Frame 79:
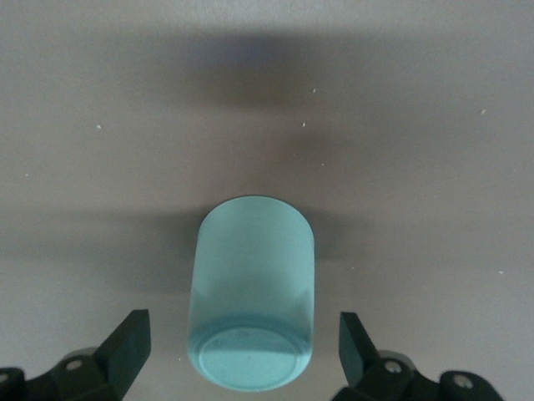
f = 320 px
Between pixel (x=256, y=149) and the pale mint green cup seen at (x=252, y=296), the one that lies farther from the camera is pixel (x=256, y=149).
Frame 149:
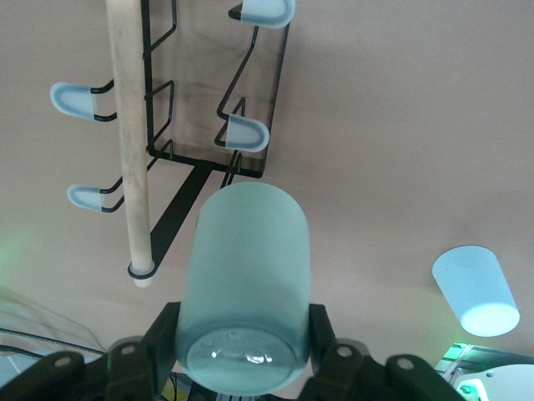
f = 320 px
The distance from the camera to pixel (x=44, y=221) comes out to 46.1 cm.
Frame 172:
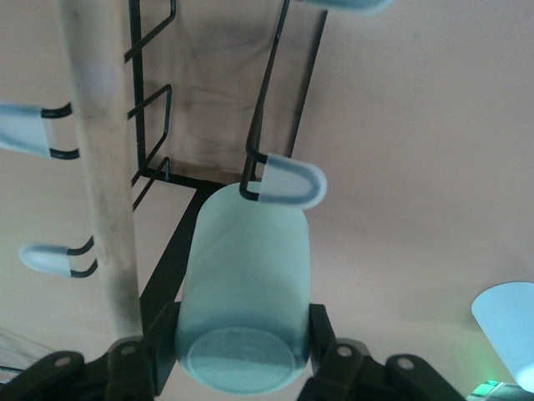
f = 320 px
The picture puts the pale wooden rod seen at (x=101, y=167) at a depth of 8.9 cm.
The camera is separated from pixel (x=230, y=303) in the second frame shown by 13.0 cm.
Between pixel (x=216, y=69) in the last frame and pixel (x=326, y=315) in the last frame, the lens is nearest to pixel (x=326, y=315) in the last frame.
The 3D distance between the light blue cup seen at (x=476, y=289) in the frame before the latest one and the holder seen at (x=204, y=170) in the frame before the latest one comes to 32.7 cm.
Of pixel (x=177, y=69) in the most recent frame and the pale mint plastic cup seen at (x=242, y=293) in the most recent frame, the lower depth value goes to the pale mint plastic cup seen at (x=242, y=293) in the most recent frame.
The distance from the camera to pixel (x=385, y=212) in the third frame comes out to 30.2 cm.
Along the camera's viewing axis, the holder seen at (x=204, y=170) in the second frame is 35.4 cm out.
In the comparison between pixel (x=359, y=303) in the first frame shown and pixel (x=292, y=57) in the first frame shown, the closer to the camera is pixel (x=292, y=57) in the first frame shown.
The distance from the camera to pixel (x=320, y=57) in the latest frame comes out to 23.2 cm.
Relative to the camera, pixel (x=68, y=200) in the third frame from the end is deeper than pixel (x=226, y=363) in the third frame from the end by 5.8 cm.
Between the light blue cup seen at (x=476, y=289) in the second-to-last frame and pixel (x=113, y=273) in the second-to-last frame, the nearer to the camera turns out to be the light blue cup seen at (x=476, y=289) in the second-to-last frame.
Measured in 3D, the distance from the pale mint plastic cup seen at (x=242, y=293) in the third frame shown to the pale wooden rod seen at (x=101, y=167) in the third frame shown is 6.6 cm.
